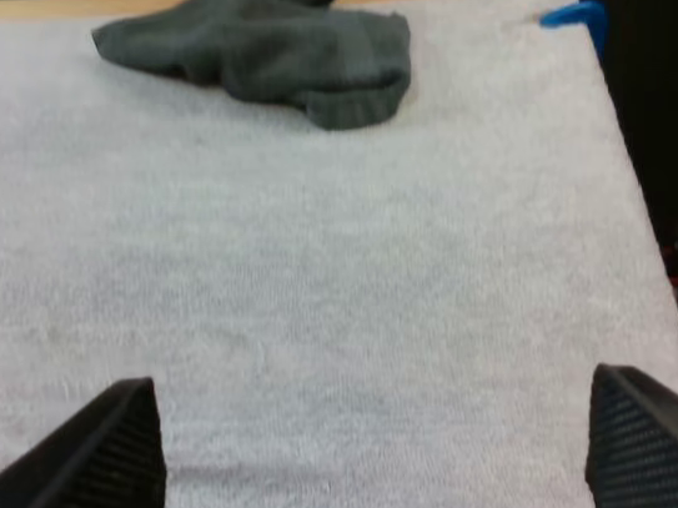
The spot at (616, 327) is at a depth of 415mm.
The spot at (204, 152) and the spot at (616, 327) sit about 299mm from each other.
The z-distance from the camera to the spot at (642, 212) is 481mm.
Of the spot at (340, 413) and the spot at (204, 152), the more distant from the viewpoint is the spot at (204, 152).
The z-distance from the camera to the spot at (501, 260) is 455mm.
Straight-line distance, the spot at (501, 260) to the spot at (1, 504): 402mm.
